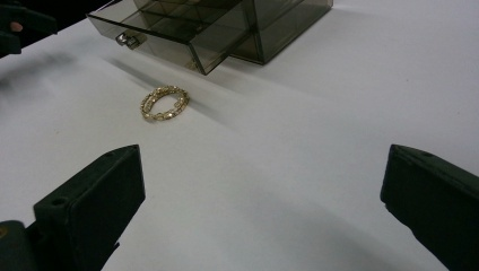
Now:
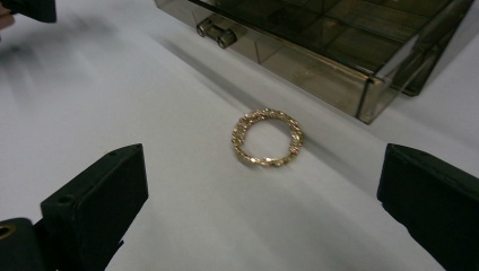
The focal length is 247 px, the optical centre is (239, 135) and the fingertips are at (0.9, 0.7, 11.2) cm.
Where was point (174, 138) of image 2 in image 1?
[105, 116]
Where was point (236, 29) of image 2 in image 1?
[138, 36]
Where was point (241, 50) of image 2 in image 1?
[143, 49]
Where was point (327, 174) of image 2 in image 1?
[198, 117]
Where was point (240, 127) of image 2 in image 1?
[147, 100]
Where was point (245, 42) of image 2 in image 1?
[145, 43]
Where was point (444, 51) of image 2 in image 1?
[259, 29]
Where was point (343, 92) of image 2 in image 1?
[187, 57]
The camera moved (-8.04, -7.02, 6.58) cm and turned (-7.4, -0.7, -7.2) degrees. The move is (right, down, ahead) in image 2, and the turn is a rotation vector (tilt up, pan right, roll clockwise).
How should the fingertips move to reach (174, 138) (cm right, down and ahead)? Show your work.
Match in image 1: (105, 116)
Lens distortion: small
With the camera's turn undone = (105, 116) rotated by (7.4, 0.7, 7.2) degrees = (111, 67)
Shift in y = 67 − 138 = -71 px
Pixels from centre = 67 − 135 = -68 px
Depth = (focal length × move down − pixels from centre × move ahead) / shift = (247 × (-7.02) − (-68) × 6.58) / (-71) = (-1733.94 − (-447.44)) / (-71) = -1286.5 / (-71) = 18.1 cm
Right of the camera = (x − centre x) × depth / focal length = (174 − 239) × 18.1 / 247 = -4.8 cm
Down from the camera = (y − centre y) × depth / focal length = (138 − 135) × 18.1 / 247 = 0.2 cm
Offset = (right, down, depth) − fingertips = (-4.8, 0.2, 18.1) − (0.9, 0.7, 11.2) = (-5.7, -0.5, 6.9) cm
Between the fingers? no
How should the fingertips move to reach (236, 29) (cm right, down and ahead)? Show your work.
Match in image 1: (138, 36)
Lens distortion: small
With the camera's turn undone = (138, 36) rotated by (7.4, 0.7, 7.2) degrees = (151, -15)
Shift in x = 151 − 236 = -85 px
Pixels from centre = 151 − 239 = -88 px
Depth = (focal length × move right − pixels from centre × move ahead) / shift = (247 × (-8.04) − (-88) × 6.58) / (-85) = (-1985.88 − (-579.04)) / (-85) = -1406.84 / (-85) = 16.6 cm
Right of the camera = (x − centre x) × depth / focal length = (236 − 239) × 16.6 / 247 = -0.2 cm
Down from the camera = (y − centre y) × depth / focal length = (29 − 135) × 16.6 / 247 = -7.1 cm
Offset = (right, down, depth) − fingertips = (-0.2, -7.1, 16.6) − (0.9, 0.7, 11.2) = (-1.1, -7.8, 5.4) cm
Between the fingers? no
